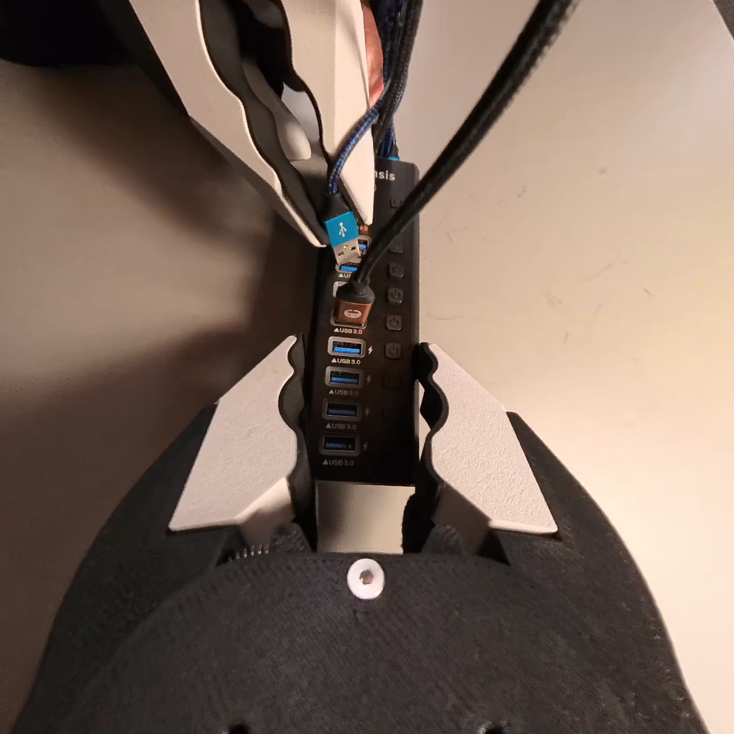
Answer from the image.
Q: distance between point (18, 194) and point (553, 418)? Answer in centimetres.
Roughly 35.0 cm.
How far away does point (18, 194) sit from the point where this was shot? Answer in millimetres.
That's 189 mm.
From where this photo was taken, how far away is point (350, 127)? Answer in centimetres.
About 10.4 cm.
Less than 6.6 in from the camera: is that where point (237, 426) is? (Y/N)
Y
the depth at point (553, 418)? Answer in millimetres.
Roughly 180 mm.
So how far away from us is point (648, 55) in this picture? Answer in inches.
9.5 in from the camera.
